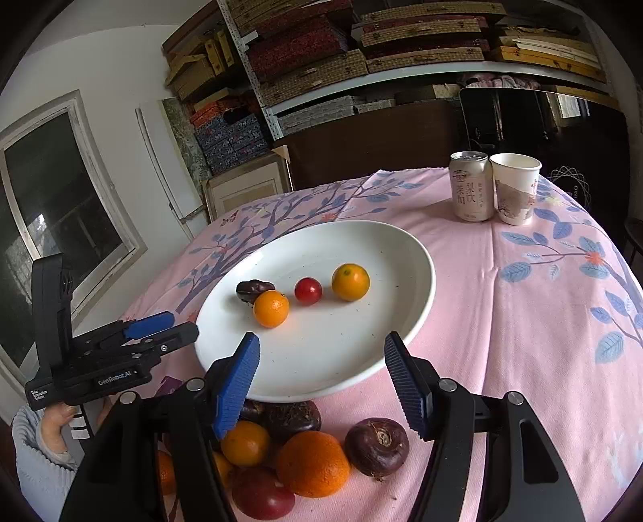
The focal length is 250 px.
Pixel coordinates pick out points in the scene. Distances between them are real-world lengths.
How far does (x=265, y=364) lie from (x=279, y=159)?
1.16 meters

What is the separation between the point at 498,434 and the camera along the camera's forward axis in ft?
0.17

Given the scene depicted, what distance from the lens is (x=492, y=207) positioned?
10.86 inches

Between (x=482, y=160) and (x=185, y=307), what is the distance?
48.9cm

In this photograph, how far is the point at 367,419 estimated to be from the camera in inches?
5.28

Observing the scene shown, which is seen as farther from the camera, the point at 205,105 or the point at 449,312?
the point at 205,105

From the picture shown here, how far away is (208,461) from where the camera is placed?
0.04 m

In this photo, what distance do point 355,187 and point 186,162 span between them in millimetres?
1369

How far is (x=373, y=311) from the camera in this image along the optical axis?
22.8 centimetres

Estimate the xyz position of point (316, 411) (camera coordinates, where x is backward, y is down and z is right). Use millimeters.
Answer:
(-160, 101, -5)

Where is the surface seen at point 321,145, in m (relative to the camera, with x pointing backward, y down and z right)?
(-1.083, -0.617, -0.012)

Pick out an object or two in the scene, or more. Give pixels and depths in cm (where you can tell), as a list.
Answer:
- dark brown water chestnut (251, 288)
- paper cup (515, 188): 22.0 cm
- red cherry tomato (308, 291): 25.0 cm
- white plate (361, 361)
- drink can (470, 187): 26.5 cm

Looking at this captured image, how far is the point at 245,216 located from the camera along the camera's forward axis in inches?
24.17

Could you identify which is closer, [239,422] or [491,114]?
[239,422]

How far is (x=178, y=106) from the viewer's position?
1.15 meters

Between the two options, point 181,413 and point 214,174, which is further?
point 214,174

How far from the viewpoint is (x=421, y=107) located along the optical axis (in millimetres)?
808

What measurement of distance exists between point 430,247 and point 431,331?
0.13 metres
